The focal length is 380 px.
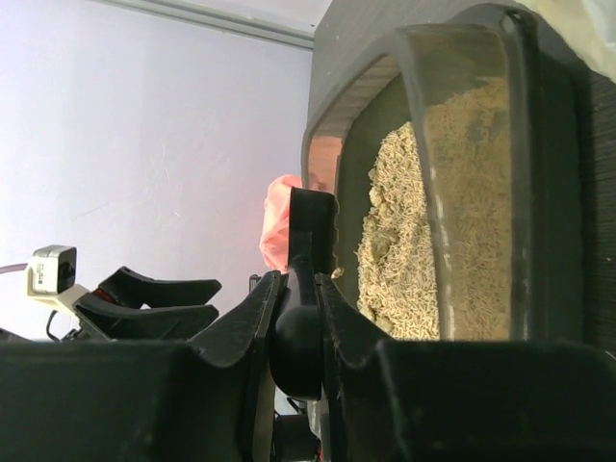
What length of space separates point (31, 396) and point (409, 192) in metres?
0.374

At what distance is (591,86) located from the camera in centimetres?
21.3

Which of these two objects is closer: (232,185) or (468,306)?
(468,306)

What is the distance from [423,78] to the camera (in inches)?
7.64

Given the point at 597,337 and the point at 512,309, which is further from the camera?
the point at 597,337

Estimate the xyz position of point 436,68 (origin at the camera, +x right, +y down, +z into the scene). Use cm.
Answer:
(7.0, -8.7, 19.5)

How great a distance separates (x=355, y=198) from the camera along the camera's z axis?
41.9cm

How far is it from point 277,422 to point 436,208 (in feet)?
1.508

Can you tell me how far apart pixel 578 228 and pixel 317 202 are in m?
0.145

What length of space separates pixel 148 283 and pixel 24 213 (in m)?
0.463

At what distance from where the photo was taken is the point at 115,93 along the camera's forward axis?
76.8 cm

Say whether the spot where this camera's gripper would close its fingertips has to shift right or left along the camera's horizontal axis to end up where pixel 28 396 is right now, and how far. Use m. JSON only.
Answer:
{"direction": "left", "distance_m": 0.021}

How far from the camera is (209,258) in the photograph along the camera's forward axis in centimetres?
82.0

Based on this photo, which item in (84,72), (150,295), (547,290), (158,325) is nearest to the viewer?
(547,290)

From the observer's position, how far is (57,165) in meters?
0.737

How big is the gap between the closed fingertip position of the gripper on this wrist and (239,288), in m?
0.709

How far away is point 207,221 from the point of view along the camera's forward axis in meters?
0.820

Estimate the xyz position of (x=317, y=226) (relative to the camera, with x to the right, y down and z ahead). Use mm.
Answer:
(8, -5, 202)

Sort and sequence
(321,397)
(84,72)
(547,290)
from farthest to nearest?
1. (84,72)
2. (547,290)
3. (321,397)

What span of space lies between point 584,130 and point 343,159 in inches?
9.04

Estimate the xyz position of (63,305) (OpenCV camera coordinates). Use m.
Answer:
(-0.219, 0.064, 0.343)

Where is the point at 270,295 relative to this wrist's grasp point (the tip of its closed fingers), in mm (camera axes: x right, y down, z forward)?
(-8, 0, -33)

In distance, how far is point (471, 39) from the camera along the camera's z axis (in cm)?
20.1

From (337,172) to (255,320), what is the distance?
0.332 metres

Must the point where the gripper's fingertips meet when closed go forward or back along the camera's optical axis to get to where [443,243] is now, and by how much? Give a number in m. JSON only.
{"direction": "forward", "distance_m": 0.035}

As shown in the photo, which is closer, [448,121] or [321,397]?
[321,397]

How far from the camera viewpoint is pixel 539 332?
169 millimetres
